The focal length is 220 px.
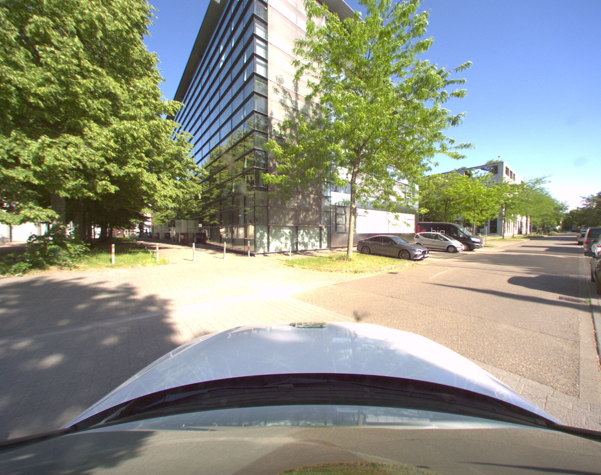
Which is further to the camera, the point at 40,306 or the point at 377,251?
the point at 377,251

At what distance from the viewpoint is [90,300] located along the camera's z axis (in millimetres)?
5241

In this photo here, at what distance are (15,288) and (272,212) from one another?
10.0 meters

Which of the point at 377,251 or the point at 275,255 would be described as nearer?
the point at 275,255

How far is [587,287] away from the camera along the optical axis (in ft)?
22.7

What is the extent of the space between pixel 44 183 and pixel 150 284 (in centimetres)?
386

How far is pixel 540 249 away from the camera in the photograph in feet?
66.6

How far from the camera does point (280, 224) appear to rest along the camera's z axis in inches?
554

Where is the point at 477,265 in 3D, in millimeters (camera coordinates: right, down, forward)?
(8504, 1439, 11076)

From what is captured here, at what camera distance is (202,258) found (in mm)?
12012

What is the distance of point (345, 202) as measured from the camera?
36.4 ft

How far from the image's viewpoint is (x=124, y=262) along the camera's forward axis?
32.3 feet

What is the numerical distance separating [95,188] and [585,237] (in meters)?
27.4

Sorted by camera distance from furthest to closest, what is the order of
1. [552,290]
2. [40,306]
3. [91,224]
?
[91,224] > [552,290] > [40,306]

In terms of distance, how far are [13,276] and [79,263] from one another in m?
1.59

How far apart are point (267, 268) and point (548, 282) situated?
10085mm

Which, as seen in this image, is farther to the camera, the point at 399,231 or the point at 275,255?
the point at 399,231

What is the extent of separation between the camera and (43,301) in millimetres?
5041

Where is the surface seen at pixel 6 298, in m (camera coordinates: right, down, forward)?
(-6.87, 1.41, 5.18)

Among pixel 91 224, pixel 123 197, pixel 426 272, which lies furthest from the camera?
pixel 91 224

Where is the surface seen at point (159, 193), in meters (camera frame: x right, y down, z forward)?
(-7.20, -2.10, 11.15)

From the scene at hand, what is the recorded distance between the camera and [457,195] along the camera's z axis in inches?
1215

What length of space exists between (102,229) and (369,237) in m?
30.6
